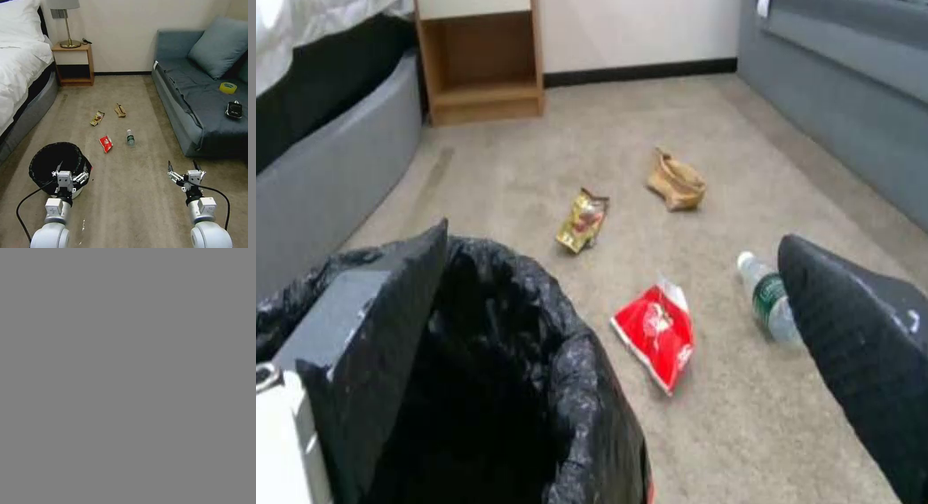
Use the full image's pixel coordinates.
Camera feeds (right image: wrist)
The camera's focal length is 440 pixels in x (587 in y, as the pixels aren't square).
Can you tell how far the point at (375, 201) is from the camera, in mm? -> Approximately 1049 millimetres.
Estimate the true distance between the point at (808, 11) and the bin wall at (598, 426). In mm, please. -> Around 1299 millimetres, point to point.
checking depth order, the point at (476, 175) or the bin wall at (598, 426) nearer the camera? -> The bin wall at (598, 426) is nearer the lens.
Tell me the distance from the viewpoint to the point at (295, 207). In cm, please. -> Depth: 80.0 centimetres.
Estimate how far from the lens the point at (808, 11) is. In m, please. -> 1.214 metres, roughly.
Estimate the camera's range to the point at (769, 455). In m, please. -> I'd estimate 0.546 metres.
